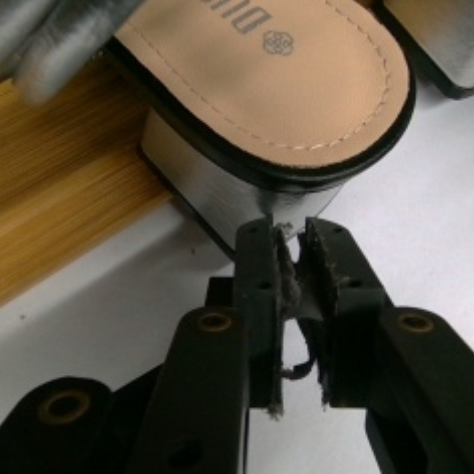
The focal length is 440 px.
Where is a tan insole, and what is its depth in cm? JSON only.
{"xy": [280, 63], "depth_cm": 9.3}
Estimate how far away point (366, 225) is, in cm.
15.2
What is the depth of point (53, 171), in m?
0.131
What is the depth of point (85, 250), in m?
0.126
